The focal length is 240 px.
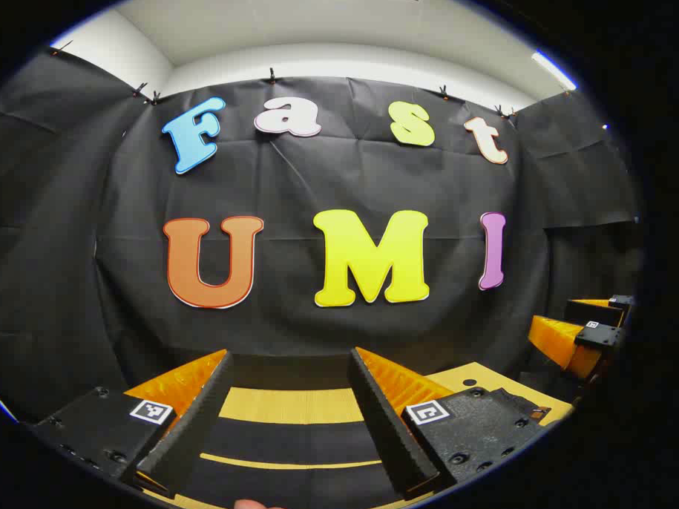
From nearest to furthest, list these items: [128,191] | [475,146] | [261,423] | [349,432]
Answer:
[349,432], [261,423], [128,191], [475,146]

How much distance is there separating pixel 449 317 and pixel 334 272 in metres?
0.415

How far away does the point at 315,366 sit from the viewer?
642mm

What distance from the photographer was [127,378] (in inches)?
19.17

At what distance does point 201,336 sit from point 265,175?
0.586 metres

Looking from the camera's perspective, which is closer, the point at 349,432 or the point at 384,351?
the point at 349,432

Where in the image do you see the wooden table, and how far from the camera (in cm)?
(292, 404), 56.1 cm

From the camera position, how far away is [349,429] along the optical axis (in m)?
0.376

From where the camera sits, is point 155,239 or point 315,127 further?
point 315,127

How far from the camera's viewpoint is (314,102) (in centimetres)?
72.0

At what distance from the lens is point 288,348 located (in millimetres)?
621

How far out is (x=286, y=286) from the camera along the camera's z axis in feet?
2.087

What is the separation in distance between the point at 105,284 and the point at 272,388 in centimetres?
70.6

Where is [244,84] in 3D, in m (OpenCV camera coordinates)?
(-0.344, -0.808, 0.679)

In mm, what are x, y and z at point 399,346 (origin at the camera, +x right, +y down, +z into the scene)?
(198, 321, 676)

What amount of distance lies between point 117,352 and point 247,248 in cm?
68.0

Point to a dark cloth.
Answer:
(292,442)

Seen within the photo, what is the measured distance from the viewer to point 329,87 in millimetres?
732

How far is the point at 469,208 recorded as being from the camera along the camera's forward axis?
0.702m
